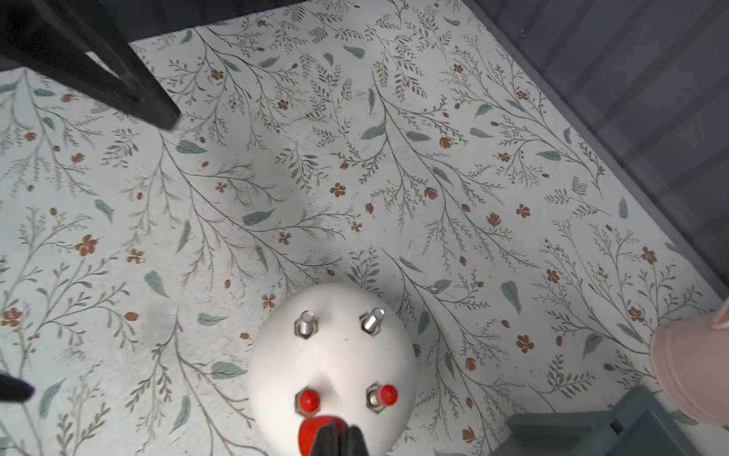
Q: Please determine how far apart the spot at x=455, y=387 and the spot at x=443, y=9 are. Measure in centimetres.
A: 51 cm
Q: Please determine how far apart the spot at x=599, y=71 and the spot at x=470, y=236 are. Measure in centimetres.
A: 29 cm
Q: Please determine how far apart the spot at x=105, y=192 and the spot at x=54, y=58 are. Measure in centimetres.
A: 27 cm
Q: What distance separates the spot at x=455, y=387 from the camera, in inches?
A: 13 in
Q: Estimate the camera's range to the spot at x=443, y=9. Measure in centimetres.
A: 56 cm
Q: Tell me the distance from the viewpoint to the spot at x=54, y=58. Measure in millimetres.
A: 122 mm
